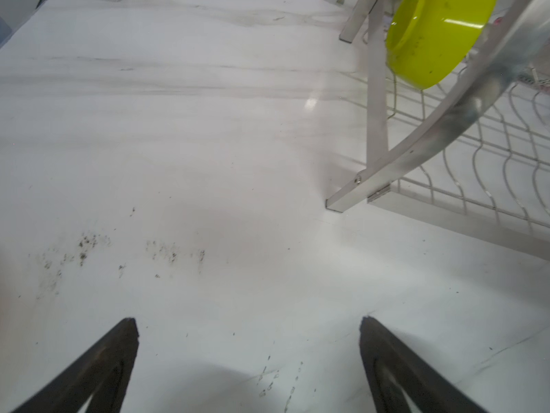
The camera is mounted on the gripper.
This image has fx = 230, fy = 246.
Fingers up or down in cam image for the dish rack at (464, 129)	Up.
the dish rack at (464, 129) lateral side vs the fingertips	Right.
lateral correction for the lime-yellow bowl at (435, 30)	Right.
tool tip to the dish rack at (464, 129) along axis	3 inches.
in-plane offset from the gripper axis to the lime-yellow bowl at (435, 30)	Right by 7 inches, up by 5 inches.
